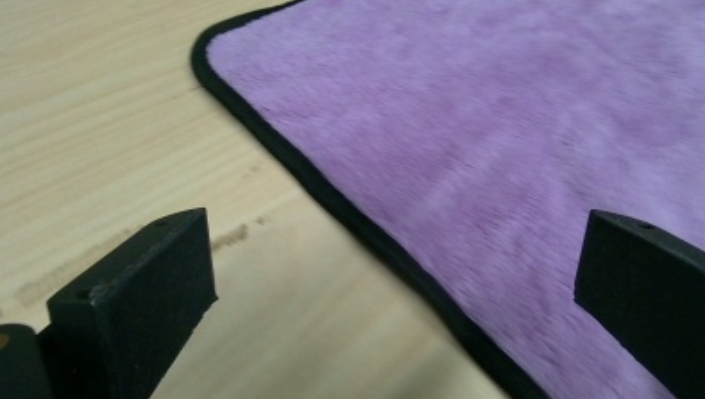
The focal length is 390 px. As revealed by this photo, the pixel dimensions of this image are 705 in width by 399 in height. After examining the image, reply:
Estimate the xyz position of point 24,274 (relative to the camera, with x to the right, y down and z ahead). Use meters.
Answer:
(-0.117, 0.027, 0.140)

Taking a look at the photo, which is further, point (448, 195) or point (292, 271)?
point (448, 195)

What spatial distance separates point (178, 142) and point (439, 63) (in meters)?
0.140

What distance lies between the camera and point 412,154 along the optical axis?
0.582 feet

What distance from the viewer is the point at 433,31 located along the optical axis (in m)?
0.226

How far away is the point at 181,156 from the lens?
0.557 feet

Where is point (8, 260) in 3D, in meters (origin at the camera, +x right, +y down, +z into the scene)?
(-0.125, 0.022, 0.142)

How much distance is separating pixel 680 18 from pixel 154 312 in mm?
336

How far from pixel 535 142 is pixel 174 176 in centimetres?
16.6

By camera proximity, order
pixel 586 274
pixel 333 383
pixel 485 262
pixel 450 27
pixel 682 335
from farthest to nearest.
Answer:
pixel 450 27 > pixel 485 262 > pixel 333 383 > pixel 586 274 > pixel 682 335

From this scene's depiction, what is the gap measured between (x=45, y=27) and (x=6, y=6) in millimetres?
31

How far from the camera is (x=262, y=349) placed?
0.430 ft

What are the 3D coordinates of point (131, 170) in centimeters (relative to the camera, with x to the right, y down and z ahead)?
(-9.3, -1.2, 16.5)

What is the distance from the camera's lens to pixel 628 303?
0.080 m

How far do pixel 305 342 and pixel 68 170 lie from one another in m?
0.123

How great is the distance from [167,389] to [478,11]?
0.252 meters

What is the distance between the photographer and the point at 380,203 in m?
0.163

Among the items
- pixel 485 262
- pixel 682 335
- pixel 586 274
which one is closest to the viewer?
pixel 682 335

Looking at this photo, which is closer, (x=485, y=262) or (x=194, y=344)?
(x=194, y=344)

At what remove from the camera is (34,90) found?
0.186m

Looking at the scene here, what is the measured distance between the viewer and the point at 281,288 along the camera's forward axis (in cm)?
14.2

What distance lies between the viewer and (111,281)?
0.062 metres

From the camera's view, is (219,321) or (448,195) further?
(448,195)
